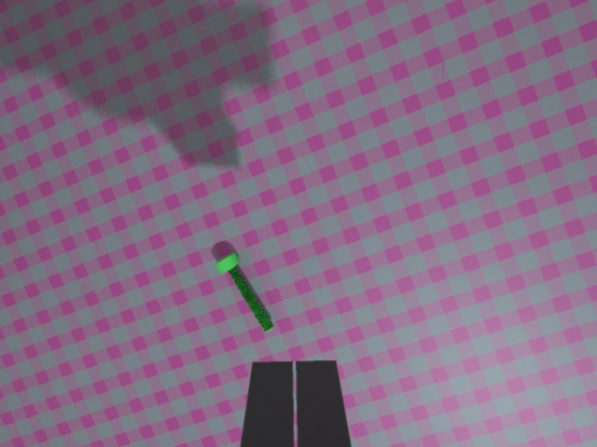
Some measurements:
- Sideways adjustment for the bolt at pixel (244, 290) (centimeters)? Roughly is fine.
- left by 2 centimeters
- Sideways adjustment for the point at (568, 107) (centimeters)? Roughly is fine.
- right by 12 centimeters
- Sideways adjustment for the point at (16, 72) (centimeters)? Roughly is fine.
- left by 14 centimeters
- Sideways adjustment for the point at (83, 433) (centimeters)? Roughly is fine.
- left by 12 centimeters
